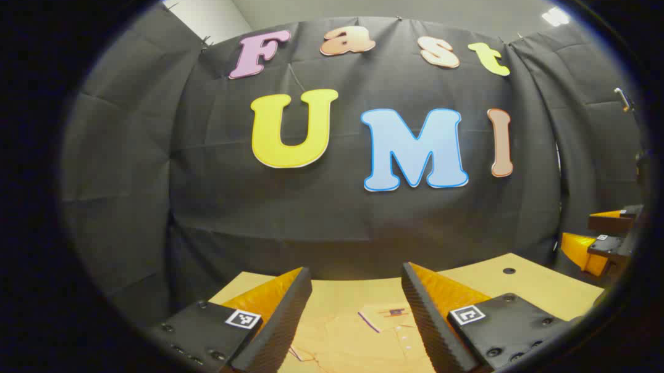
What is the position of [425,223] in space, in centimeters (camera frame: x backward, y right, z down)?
(-64.3, 33.2, 15.6)

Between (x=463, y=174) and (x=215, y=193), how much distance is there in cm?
97.8

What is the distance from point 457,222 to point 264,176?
2.472 feet

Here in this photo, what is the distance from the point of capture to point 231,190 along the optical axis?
70.5 cm

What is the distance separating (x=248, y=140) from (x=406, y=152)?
59.1 cm

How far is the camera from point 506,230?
2.003 ft

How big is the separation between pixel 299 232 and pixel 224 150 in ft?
1.548

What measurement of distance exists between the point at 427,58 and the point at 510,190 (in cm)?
77.3

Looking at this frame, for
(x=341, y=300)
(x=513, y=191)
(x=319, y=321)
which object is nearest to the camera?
(x=319, y=321)

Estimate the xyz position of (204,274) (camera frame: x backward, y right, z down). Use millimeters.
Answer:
(-724, -639, 488)

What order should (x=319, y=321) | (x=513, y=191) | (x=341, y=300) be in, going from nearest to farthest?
1. (x=319, y=321)
2. (x=341, y=300)
3. (x=513, y=191)

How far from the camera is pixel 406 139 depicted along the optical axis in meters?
0.643

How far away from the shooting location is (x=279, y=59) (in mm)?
698

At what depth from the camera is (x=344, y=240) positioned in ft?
2.193

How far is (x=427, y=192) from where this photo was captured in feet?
2.106

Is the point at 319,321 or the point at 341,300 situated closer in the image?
the point at 319,321

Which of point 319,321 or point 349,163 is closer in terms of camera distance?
point 319,321

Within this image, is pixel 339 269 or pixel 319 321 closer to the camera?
pixel 319 321

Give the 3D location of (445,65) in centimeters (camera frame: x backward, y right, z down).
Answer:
(-61.2, 48.6, -61.9)

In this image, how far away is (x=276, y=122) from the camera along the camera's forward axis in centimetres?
69.1

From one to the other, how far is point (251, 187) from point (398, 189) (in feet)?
1.739

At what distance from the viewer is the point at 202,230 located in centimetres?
71.8

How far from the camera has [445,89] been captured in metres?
0.631
